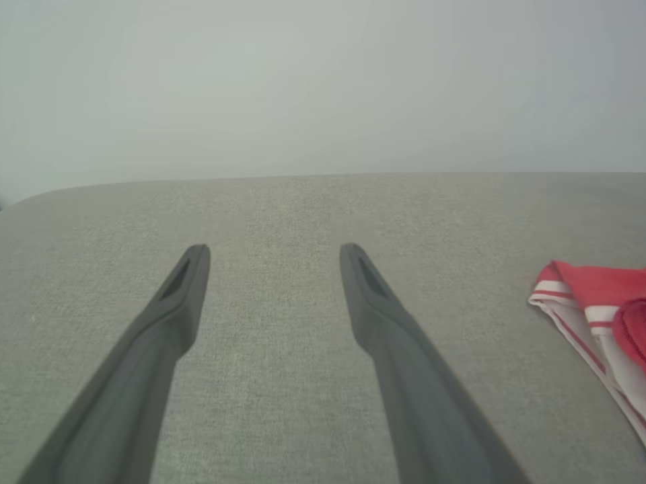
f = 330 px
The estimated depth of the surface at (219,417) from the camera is 0.18 m.
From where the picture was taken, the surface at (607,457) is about 0.17 m away.
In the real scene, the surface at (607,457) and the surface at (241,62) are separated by 0.60 m, point to point.
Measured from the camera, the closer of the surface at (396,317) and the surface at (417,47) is the surface at (396,317).
